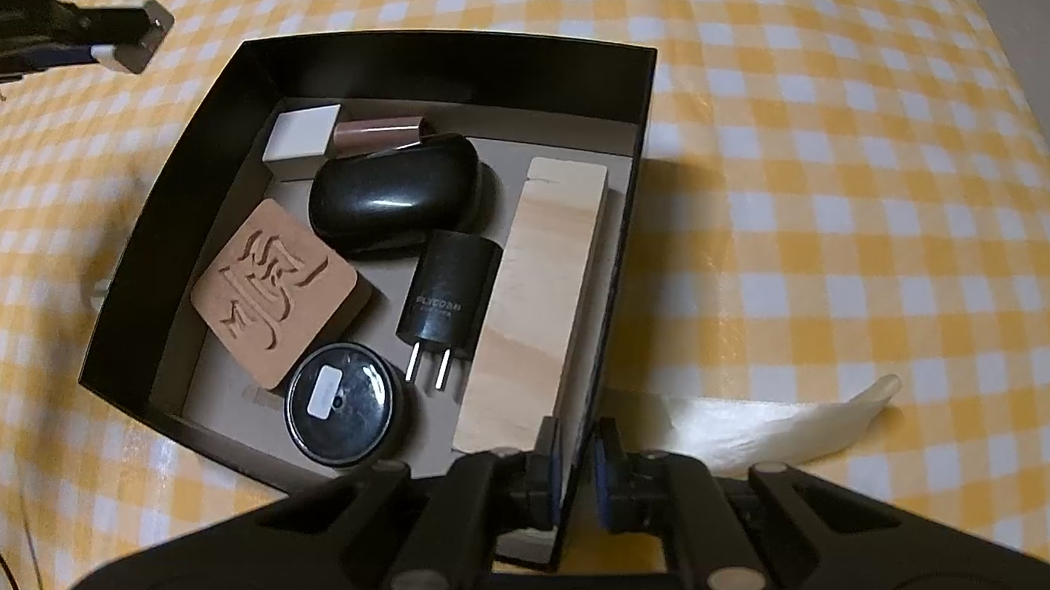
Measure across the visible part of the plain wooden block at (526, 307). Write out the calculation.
True size ≈ 3.2 cm
Edge pixels: (491, 299), (576, 319)
Apparent size = √((576 − 491)² + (319 − 299)²) = 87 px
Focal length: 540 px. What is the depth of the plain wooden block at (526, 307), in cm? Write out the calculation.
Depth = focal length × true size ÷ apparent size = 540 × 3.2 ÷ 87 = 19.9 cm
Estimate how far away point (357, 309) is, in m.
0.206
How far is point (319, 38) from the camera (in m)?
0.198
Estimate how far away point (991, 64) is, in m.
0.262
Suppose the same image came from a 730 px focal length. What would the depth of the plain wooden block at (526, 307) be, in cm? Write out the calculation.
Depth = focal length × true size ÷ apparent size = 730 × 3.2 ÷ 87 = 26.9 cm
